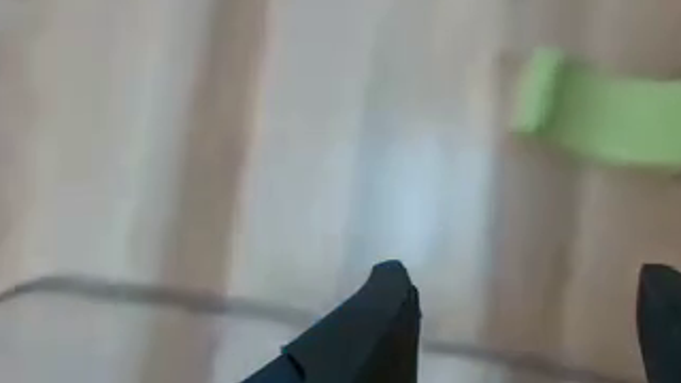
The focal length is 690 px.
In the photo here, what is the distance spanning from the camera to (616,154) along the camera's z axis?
231mm

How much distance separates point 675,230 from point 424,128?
0.335 feet

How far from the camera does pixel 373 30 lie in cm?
27.6

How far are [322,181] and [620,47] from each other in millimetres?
126

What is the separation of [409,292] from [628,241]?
0.17m

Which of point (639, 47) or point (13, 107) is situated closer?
point (639, 47)

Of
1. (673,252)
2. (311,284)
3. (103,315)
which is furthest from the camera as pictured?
(103,315)

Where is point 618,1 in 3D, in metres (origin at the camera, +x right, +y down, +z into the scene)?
(0.106, -0.073, 0.249)

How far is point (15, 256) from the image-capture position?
0.31 meters

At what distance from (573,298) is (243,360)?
0.13 m

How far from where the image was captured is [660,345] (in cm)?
8.9

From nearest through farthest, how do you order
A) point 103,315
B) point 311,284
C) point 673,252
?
point 673,252, point 311,284, point 103,315

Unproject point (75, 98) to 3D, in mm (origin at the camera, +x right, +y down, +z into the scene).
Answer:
(-108, -39, 311)

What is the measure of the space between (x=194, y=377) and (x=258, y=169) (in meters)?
0.09

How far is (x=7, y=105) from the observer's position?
32.0 cm

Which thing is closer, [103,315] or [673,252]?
[673,252]

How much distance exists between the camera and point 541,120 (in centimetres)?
22.7

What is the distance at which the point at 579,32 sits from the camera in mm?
252

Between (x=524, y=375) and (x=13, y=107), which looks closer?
(x=524, y=375)

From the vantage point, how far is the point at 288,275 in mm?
278

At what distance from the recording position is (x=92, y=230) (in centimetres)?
30.3

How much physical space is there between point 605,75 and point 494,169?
5.5 cm

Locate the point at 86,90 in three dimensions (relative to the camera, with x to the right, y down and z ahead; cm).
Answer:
(-10.4, -4.2, 31.0)
